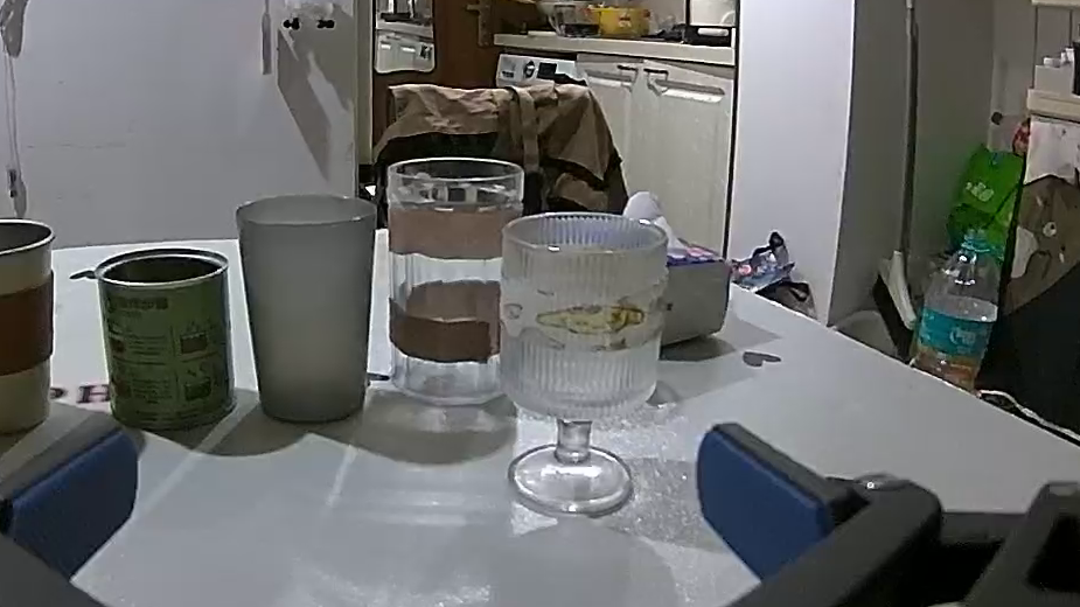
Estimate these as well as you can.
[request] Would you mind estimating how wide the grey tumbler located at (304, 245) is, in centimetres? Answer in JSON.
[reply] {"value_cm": 6.4}
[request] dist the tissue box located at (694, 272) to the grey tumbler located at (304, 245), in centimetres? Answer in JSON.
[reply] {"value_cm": 26.7}
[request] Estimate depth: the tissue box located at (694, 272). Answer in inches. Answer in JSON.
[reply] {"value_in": 21.8}
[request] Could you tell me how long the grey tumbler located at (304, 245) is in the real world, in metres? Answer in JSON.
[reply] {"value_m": 0.124}
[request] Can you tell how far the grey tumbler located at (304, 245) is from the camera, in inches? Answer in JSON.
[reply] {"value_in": 16.9}
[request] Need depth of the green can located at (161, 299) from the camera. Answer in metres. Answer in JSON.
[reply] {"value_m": 0.427}
